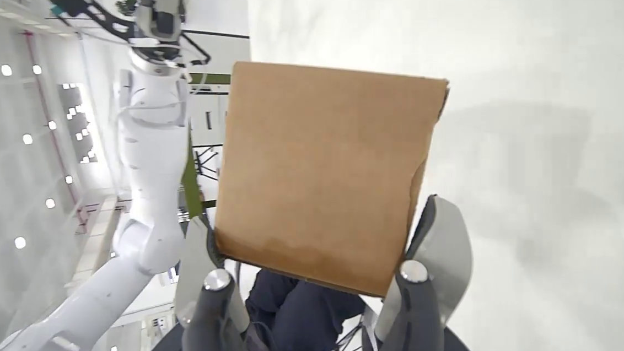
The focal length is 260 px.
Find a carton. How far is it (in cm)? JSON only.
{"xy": [327, 167], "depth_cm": 10.2}
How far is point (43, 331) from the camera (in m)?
0.384
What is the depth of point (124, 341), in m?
5.417
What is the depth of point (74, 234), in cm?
562.3
